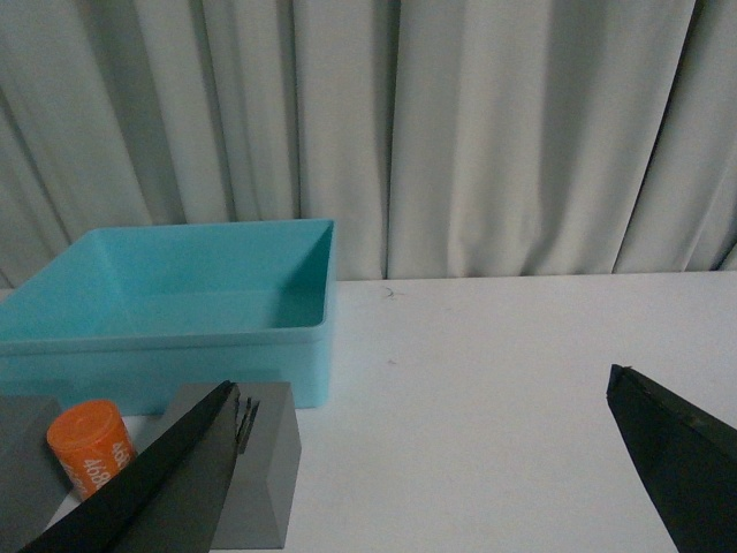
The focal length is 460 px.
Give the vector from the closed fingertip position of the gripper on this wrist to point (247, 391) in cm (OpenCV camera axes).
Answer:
(-10.2, 6.1, 25.2)

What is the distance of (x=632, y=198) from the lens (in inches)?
22.11

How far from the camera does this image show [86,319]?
1.786 feet

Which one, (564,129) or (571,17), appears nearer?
(571,17)

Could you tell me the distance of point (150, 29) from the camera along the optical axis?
46.0cm

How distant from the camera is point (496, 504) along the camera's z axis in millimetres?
353

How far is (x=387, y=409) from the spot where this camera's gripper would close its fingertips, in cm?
35.5

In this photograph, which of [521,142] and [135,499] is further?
[521,142]

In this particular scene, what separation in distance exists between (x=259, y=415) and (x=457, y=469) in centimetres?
17.2

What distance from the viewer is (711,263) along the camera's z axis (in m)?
0.638

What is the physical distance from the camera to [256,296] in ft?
2.007

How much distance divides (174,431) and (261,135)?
489mm

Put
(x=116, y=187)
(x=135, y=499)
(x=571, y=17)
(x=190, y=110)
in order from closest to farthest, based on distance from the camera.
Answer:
(x=135, y=499), (x=571, y=17), (x=190, y=110), (x=116, y=187)

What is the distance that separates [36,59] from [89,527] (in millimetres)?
590

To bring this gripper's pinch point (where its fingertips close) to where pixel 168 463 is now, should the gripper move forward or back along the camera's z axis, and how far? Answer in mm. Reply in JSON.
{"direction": "back", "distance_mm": 27}

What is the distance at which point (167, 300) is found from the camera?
0.610m

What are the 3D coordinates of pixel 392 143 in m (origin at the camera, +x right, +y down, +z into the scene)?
(0.027, -0.162, 0.537)

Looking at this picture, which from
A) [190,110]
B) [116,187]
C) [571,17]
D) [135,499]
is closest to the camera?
[135,499]

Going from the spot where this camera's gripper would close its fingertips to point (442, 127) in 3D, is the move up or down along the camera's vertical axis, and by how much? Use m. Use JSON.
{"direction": "up", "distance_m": 0.195}

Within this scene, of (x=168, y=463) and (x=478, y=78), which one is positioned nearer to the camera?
(x=168, y=463)

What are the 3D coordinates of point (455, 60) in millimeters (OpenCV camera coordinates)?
(89, -228, 470)

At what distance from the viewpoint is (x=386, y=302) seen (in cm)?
59.3

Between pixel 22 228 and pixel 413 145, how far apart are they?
526mm

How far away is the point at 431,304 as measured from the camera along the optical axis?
1.922ft

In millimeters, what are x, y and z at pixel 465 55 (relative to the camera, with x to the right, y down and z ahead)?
(99, -233, 469)

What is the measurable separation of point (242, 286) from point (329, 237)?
0.140 metres

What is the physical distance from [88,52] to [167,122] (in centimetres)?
10.5
